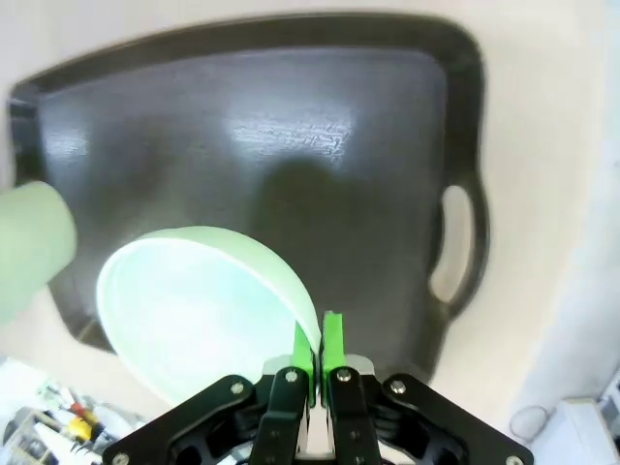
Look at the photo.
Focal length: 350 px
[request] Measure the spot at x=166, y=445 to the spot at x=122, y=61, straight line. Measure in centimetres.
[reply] About 24.5 cm
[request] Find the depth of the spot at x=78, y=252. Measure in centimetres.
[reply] About 30.1 cm
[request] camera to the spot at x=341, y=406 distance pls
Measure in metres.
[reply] About 0.092 m
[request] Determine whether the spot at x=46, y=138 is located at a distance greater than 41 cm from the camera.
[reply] No
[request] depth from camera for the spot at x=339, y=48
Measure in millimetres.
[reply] About 196 mm
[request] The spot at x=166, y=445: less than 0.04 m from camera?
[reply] No
